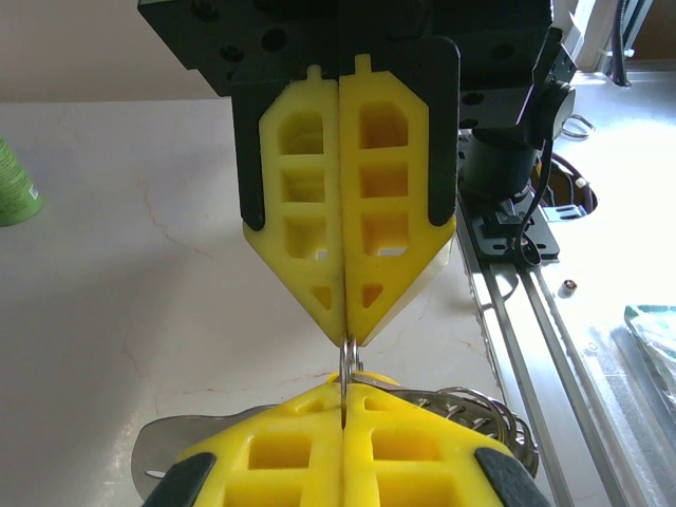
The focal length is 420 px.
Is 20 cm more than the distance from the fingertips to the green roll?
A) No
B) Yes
A
